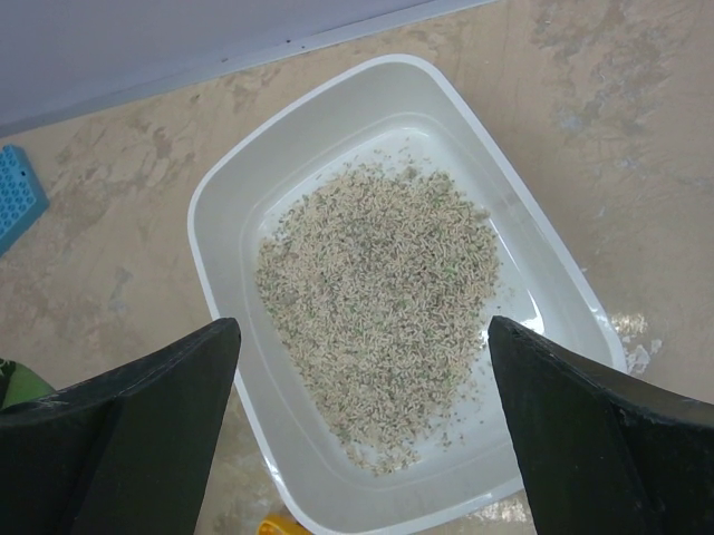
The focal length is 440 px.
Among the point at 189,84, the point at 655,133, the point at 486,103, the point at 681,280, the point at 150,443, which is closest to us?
the point at 150,443

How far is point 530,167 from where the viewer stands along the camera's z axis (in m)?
0.399

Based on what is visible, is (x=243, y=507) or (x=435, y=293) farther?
(x=243, y=507)

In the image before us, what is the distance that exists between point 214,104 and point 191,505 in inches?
20.80

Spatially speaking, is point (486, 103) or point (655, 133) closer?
point (655, 133)

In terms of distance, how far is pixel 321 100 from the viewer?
0.402 m

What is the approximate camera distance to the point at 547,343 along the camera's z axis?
0.116 m

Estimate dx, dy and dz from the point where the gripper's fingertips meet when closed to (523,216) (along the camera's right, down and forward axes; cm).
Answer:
(12.1, -6.1, 18.2)

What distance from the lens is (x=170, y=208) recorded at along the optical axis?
53.4 centimetres

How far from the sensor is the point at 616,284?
0.358 meters

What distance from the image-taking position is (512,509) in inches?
13.93

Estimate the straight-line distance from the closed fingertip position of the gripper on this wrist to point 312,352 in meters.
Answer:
0.287

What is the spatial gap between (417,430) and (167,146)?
456 mm

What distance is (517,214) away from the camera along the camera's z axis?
0.345 meters

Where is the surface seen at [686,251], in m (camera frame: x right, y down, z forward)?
(0.256, -0.018, 0.346)

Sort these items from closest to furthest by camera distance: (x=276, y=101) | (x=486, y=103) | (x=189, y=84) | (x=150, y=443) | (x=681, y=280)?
(x=150, y=443) → (x=681, y=280) → (x=486, y=103) → (x=276, y=101) → (x=189, y=84)

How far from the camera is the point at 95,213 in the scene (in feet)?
1.888

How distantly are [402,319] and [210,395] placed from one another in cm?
28.0

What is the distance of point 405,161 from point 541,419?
0.362 m

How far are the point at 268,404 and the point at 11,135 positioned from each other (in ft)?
2.111

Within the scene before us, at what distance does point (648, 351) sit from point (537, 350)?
0.297m

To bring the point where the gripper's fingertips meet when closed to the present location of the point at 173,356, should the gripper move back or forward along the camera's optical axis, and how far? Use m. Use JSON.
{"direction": "back", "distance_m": 0.044}

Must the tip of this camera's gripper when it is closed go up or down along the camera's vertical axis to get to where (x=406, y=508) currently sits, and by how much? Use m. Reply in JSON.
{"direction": "down", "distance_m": 0.157}

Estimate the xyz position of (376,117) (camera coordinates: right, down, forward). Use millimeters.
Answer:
(11, -156, 434)

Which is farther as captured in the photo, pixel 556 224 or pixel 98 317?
pixel 98 317

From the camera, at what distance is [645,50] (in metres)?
0.386

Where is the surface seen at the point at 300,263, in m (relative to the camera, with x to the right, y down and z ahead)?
(-0.067, -0.011, 0.450)
